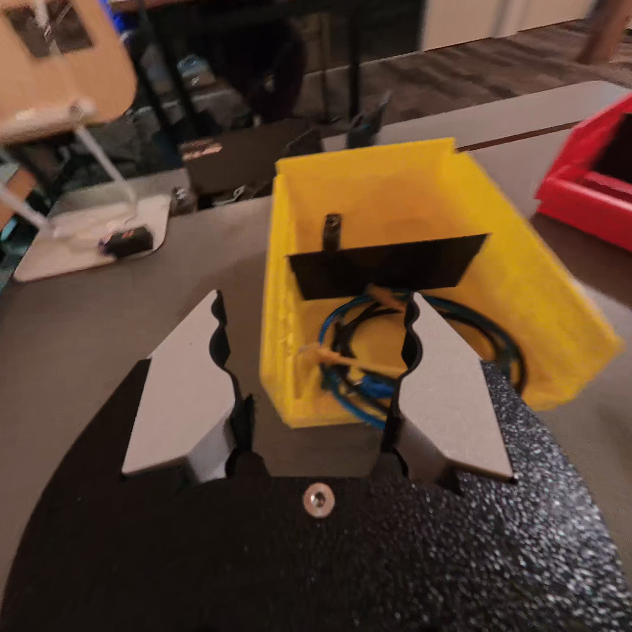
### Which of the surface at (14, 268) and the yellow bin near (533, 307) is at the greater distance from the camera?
surface at (14, 268)

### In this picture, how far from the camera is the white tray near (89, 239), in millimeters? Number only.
425

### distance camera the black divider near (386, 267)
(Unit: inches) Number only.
11.0

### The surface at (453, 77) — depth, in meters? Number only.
2.615

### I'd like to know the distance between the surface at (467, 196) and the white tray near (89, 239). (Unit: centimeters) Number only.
54.5

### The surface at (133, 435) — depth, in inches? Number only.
2.5

